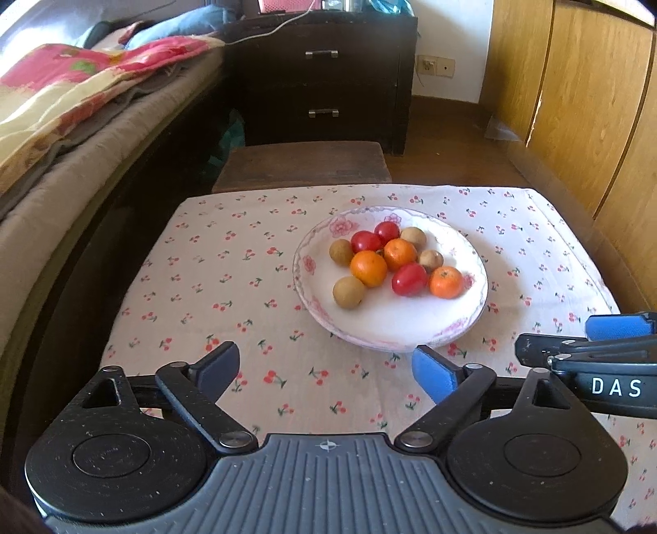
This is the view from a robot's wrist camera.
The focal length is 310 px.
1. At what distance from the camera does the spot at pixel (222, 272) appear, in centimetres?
32.6 cm.
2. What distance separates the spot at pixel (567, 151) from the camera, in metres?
0.673 m.
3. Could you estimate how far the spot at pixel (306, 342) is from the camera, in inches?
10.6 in.
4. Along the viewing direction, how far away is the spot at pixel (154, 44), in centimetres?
48.4 cm.
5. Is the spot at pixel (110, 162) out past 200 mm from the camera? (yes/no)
Yes.
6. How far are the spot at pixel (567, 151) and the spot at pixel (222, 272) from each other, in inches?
39.3 in.
